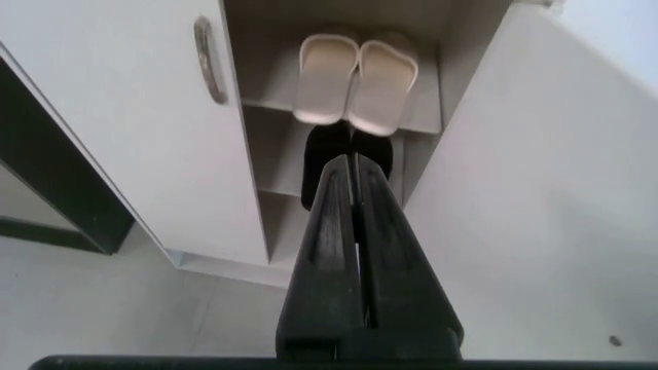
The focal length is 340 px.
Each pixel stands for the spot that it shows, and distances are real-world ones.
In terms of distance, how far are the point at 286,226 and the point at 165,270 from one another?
0.400 m

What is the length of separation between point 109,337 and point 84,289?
172 mm

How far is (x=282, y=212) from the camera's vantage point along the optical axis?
95.4 cm

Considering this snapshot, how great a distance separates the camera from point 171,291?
0.960 m

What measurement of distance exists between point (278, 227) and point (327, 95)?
51.0cm

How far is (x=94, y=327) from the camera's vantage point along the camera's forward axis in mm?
896

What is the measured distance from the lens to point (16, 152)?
654mm

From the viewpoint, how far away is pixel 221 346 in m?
0.890

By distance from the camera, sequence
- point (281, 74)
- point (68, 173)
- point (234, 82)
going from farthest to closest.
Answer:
point (68, 173) > point (281, 74) > point (234, 82)

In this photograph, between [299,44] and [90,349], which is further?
[90,349]

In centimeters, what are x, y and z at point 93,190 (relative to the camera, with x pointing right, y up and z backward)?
(-60.1, -1.7, -85.4)

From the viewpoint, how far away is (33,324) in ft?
2.934

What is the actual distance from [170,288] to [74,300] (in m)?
0.259

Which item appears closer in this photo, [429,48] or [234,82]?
[234,82]

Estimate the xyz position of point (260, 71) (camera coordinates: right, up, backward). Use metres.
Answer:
(-0.111, 0.188, -0.557)

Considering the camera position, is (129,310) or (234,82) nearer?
(234,82)

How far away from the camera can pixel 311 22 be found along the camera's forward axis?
1.997 feet

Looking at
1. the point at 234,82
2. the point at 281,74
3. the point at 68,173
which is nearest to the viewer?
the point at 234,82

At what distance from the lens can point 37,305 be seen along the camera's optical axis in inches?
36.32

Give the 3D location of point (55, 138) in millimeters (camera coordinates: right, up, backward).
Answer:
(-598, 101, -729)

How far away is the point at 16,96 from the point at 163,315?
24.46 inches

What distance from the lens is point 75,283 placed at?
959 mm

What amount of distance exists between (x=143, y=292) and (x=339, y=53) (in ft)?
2.829
